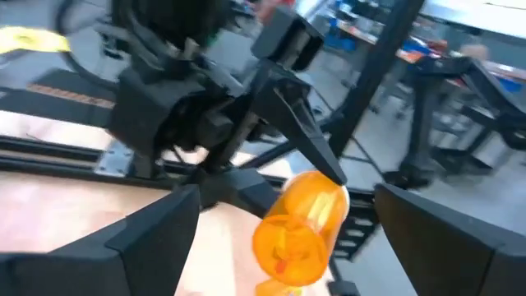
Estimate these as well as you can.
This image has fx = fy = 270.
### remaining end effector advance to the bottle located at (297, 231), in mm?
around 15 mm

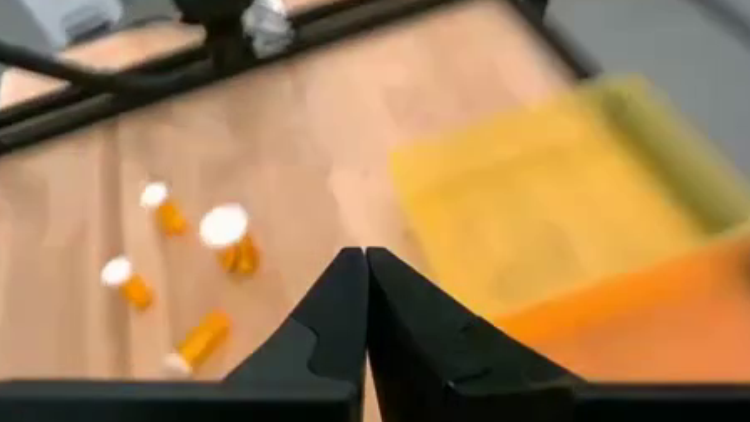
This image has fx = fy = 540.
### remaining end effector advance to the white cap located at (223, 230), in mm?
around 353 mm

